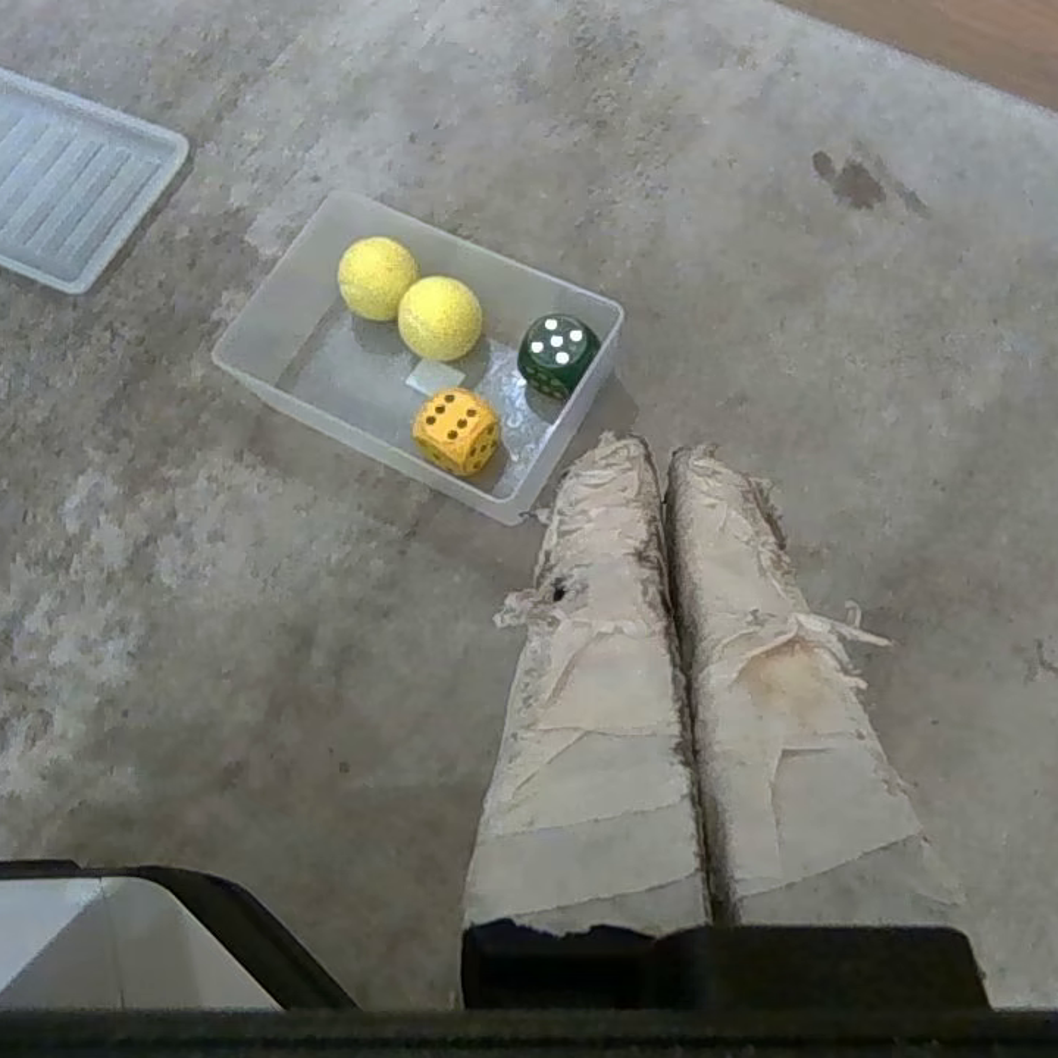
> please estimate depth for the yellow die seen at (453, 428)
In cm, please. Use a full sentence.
The depth of the yellow die seen at (453, 428) is 70.3 centimetres.
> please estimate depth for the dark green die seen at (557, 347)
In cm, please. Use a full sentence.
The depth of the dark green die seen at (557, 347) is 71.7 centimetres.
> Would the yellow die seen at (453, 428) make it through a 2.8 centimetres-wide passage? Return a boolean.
False
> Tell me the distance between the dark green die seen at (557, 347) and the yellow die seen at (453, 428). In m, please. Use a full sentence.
The estimated distance from the yellow die seen at (453, 428) to the dark green die seen at (557, 347) is 0.100 metres.
